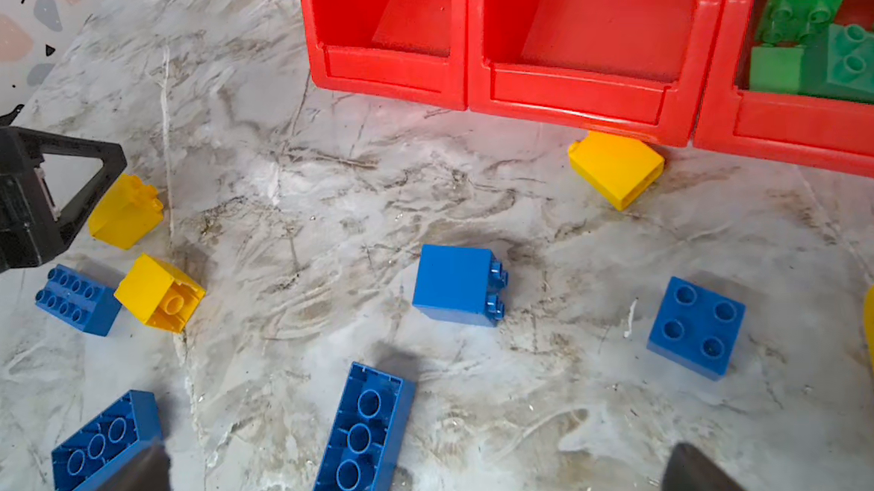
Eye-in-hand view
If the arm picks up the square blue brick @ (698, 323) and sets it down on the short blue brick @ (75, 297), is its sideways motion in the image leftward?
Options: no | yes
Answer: yes
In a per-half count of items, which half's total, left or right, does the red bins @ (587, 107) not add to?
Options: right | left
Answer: left
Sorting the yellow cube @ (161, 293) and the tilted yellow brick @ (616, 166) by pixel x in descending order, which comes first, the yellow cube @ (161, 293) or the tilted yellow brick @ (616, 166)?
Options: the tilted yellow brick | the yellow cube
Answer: the tilted yellow brick
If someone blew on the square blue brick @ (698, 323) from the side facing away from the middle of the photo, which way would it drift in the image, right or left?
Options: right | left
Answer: left
